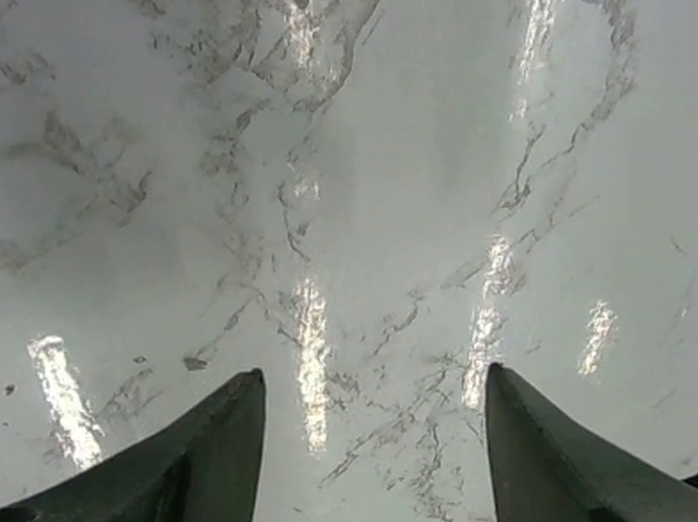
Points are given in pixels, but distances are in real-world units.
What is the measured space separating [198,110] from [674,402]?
24.6 cm

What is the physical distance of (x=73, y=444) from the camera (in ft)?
0.619

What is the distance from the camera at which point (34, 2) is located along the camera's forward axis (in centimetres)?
12.5

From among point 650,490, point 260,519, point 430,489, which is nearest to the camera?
point 650,490

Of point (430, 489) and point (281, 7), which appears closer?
point (281, 7)

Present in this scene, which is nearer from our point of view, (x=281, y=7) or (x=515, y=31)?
(x=281, y=7)

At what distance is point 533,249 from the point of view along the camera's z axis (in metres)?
0.206

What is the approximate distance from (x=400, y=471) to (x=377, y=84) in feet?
0.498

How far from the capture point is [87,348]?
17.2 cm

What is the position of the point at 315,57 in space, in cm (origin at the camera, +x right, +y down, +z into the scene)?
(-0.7, -4.2, 14.8)

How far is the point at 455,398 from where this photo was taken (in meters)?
0.237

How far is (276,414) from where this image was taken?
0.210 meters

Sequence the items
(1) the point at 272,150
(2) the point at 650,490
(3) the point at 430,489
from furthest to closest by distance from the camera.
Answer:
(3) the point at 430,489 > (1) the point at 272,150 > (2) the point at 650,490

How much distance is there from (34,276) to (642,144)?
0.162 metres

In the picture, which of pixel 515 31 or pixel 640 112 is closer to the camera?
pixel 515 31

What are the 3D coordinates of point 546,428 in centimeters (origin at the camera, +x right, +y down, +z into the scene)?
(3.1, 2.6, 10.6)

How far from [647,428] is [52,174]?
26.6 cm

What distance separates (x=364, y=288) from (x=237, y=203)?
0.154 feet

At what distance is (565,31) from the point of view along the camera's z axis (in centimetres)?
16.5

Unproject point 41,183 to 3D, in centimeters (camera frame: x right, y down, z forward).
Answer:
(-6.2, -1.6, 14.4)

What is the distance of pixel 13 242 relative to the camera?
0.150 m

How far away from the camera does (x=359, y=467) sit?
0.793ft

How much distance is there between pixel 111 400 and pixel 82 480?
4.00 inches
